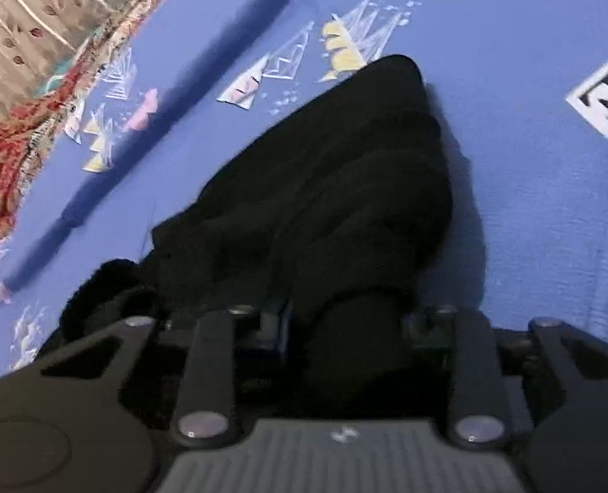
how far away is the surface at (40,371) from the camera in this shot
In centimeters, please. 6.9
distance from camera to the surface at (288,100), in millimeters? 374
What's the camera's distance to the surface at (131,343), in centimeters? 8.4
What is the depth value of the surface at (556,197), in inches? 5.9
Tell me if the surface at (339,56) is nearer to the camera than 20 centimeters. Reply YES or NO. NO
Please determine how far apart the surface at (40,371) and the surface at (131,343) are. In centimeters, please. 1.9
